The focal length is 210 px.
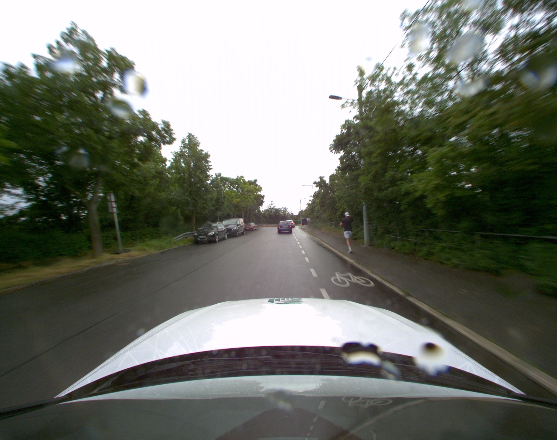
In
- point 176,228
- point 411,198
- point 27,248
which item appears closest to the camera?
point 411,198

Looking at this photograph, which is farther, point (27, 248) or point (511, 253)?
point (27, 248)

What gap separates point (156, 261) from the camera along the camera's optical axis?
860 cm

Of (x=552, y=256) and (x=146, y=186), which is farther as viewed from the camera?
(x=146, y=186)

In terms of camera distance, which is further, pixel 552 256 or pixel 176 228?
pixel 176 228

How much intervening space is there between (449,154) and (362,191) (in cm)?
423

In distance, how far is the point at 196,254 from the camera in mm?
10307

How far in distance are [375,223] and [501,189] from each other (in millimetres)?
7284

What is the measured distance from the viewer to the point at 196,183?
1677 cm

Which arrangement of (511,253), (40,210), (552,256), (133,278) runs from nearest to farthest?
1. (552,256)
2. (511,253)
3. (133,278)
4. (40,210)

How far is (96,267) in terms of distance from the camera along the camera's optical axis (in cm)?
758

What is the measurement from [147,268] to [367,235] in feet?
33.6

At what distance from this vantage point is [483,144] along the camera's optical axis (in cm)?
460

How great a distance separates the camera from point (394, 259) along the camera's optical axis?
7446 millimetres

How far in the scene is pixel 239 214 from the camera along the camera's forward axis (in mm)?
40124

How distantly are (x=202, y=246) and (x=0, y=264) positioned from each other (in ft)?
26.1

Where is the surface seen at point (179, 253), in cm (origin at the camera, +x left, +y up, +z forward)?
(535, -179, 1084)

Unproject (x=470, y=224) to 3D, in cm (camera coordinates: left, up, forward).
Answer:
(-508, -15, 565)

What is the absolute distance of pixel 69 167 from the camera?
26.5ft

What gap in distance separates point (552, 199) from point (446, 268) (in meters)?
2.70

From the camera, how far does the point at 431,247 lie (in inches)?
276

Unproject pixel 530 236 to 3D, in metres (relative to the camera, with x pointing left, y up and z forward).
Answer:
(-5.04, -0.35, 4.23)

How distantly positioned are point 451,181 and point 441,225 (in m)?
2.17
